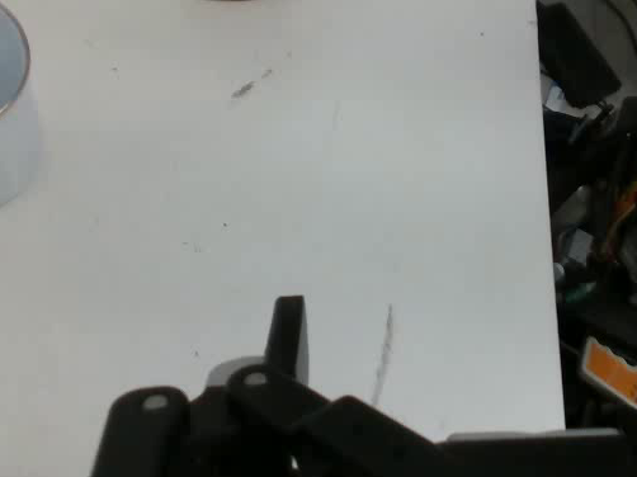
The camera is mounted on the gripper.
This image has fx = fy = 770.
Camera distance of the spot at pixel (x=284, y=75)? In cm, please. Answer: That's 58.4 cm.
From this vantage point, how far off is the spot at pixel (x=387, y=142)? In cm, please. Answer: I'd estimate 57.9 cm.
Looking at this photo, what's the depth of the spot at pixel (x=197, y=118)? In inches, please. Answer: Depth: 21.8 in.
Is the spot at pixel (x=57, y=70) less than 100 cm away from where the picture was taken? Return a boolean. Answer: true
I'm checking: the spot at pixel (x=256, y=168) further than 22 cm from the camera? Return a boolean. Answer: true
